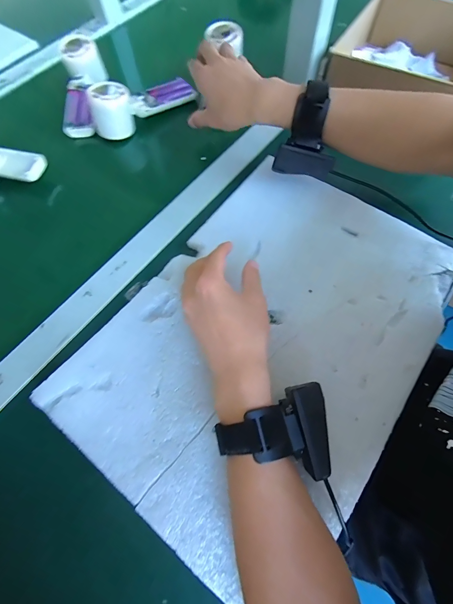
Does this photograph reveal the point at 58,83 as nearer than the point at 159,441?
No

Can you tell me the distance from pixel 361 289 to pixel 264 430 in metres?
0.198

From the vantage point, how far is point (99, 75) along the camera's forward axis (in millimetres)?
481

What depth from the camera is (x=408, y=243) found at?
34.6cm

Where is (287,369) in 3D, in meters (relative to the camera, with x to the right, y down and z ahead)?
(0.060, 0.066, 0.285)

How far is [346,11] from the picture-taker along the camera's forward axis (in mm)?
848

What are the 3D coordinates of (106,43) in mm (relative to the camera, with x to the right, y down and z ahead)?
(-252, -541, 615)

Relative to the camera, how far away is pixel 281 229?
36.1 cm

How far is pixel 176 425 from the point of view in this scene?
27.1cm

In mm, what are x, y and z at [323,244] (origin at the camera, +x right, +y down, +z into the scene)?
(115, -68, 349)

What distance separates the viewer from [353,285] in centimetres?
32.6

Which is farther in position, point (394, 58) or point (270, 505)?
point (394, 58)

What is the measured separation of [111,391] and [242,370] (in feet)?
0.452

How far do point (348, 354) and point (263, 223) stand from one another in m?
0.181

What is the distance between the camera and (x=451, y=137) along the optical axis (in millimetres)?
289

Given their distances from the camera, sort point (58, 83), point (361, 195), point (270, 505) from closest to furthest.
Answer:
1. point (270, 505)
2. point (361, 195)
3. point (58, 83)

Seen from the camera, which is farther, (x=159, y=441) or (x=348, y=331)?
(x=348, y=331)

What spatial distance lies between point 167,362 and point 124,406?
5.5 cm

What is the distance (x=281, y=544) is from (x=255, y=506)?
2.6 cm

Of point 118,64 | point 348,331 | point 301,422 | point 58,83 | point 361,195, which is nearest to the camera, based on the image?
point 301,422

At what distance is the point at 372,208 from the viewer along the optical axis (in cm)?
36.4

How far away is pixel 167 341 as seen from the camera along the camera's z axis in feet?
0.996

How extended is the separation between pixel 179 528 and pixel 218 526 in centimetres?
3.2
